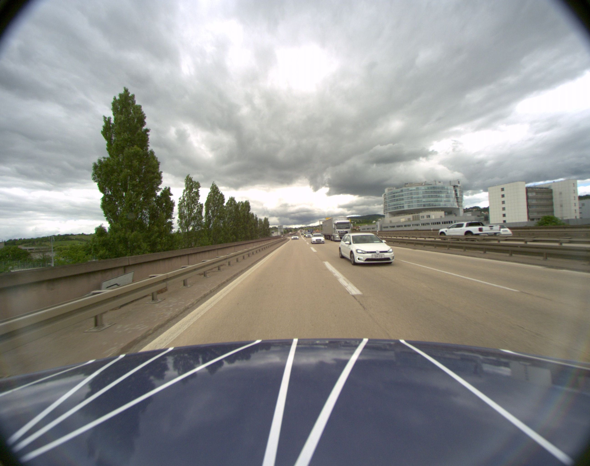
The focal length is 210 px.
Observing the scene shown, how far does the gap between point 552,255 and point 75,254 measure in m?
100

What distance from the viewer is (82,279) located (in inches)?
159

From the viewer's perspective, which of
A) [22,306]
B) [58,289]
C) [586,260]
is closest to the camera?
[22,306]

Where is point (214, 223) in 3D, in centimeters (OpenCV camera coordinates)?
(-1526, -227, 3877)

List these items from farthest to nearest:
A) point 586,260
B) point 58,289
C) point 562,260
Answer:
point 562,260 → point 586,260 → point 58,289

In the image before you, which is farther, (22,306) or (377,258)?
(377,258)

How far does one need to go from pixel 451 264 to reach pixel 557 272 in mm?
2940

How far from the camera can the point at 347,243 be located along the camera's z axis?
40.7ft

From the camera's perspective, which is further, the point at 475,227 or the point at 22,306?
the point at 475,227

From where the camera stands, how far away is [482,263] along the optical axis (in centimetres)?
917

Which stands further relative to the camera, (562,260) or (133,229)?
(133,229)

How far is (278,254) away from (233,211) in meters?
37.0

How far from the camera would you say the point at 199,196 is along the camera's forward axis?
31.4 metres

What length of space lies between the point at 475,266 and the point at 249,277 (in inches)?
369

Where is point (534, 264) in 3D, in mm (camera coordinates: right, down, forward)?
(9293, 1154, 8089)

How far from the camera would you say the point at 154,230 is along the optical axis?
1912cm

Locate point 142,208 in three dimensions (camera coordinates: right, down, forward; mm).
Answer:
(-13906, -2449, 18768)

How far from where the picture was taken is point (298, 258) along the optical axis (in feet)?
44.4

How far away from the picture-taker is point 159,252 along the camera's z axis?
20.1 meters

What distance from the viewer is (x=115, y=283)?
15.4 feet

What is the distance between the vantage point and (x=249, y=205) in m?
69.5

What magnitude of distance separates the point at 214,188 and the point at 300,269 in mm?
37170

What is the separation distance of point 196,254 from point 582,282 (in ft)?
41.1
